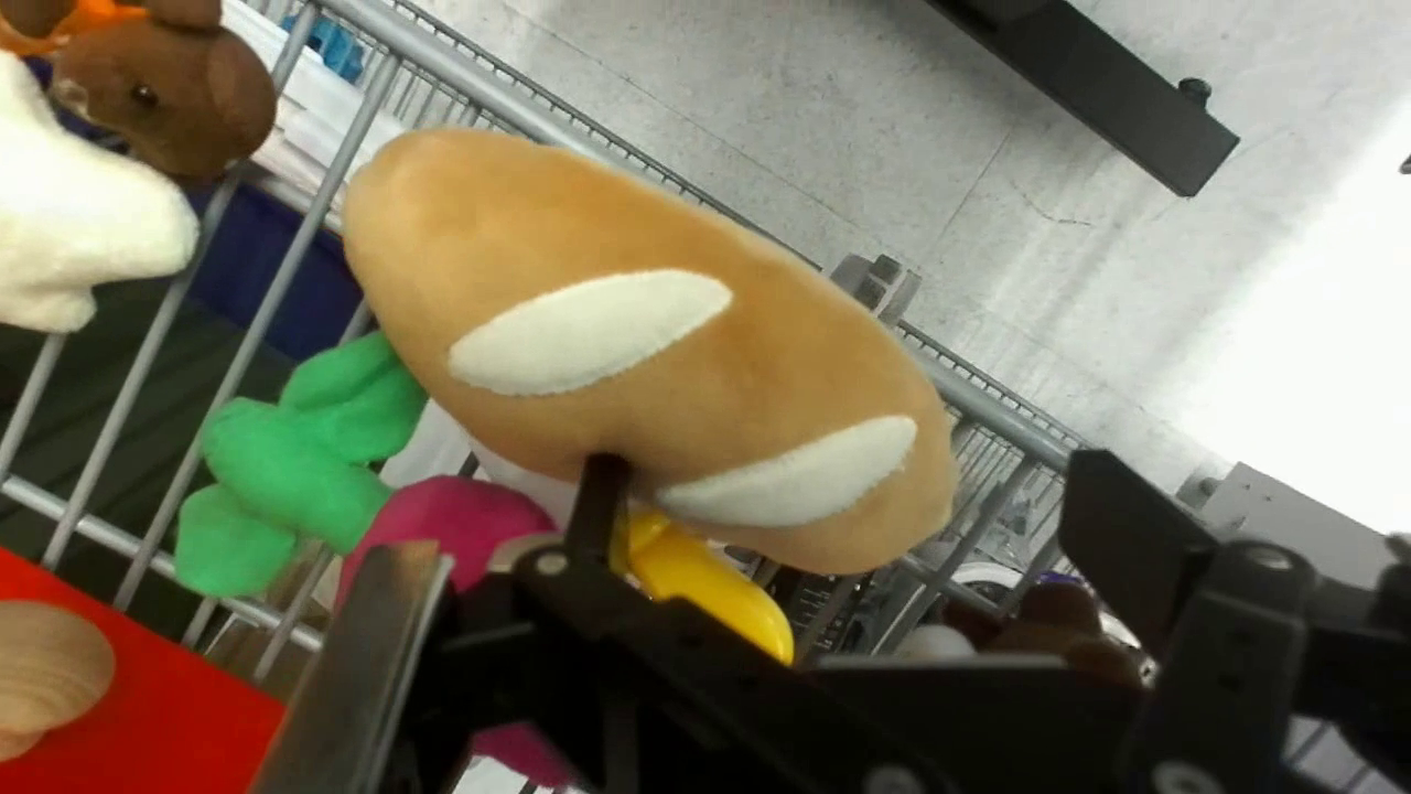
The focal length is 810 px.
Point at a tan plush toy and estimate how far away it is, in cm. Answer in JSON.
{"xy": [610, 326], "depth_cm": 14.1}
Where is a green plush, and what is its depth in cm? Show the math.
Location: (291, 450)
Opposite edges: (256, 402), (336, 550)
Size in pixels = √((336 - 256)² + (550 - 402)²) = 168 px
True size ≈ 3.9 cm
Distance = focal length × true size / size in pixels = 810 × 3.9 / 168 = 18.8 cm
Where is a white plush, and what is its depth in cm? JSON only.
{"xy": [95, 213], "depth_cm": 16.6}
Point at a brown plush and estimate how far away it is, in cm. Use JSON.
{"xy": [1055, 626], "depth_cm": 18.9}
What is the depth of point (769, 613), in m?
0.200
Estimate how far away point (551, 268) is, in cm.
14.2
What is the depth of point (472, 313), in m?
0.144
